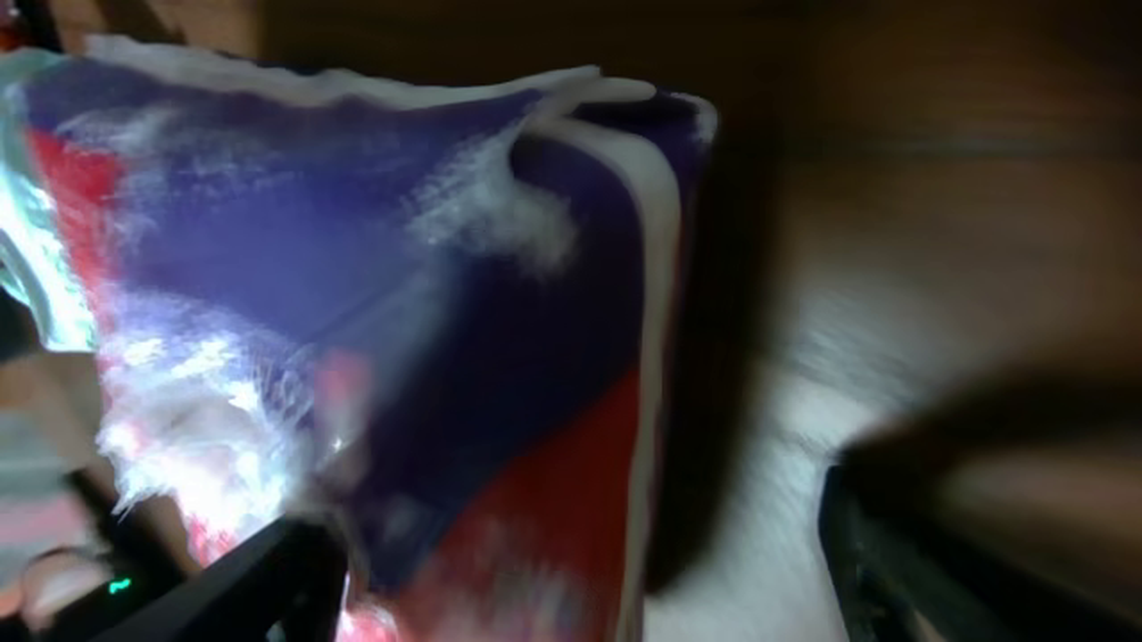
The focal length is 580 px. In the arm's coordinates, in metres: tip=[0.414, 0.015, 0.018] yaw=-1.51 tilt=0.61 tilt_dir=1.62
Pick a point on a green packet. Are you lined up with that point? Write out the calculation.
Green packet: at (38, 277)
Going straight down, the gripper lands at: (564, 531)
Gap right in the picture ≈ -0.185 m
Gap up in the picture ≈ 0.010 m
Picture right, in the arm's axes = (cos(yaw), sin(yaw)) = (cos(-1.51), sin(-1.51)) = (0.061, -0.998)
Picture up, in the arm's axes = (-sin(yaw), cos(yaw)) = (0.998, 0.061)
Move = gap right · picture right + gap up · picture up = -0.185 · (0.061, -0.998) + 0.010 · (0.998, 0.061) = (-0.001, 0.185) m
New position = tip + move = (0.414, 0.015) + (-0.001, 0.185) = (0.413, 0.200) m
Distance to move = √((-0.001)² + 0.185²) = 0.185 m
Lined up (within 0.02 m)? 0.185 ≥ 0.02, so no
